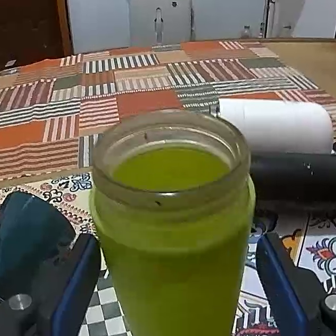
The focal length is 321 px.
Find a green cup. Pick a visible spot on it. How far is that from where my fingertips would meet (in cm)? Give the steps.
Where the fingertips would meet: pixel (180, 242), depth ≈ 13.1 cm
Green cup: pixel (175, 250), depth ≈ 9.3 cm
Forward = object depth - fingertip depth = 9.3 - 13.1 = -3.8 cm
Right of the fingertips ≈ -0.1 cm
Down from the fingertips ≈ -0.7 cm
Total distance = sqrt(forward^2 + right^2 + down^2) = sqrt((-3.8)^2 + (-0.1)^2 + (-0.7)^2) = 3.9 cm
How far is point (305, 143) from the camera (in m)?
0.322
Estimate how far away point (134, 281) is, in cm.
10.7
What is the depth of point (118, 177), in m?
0.100
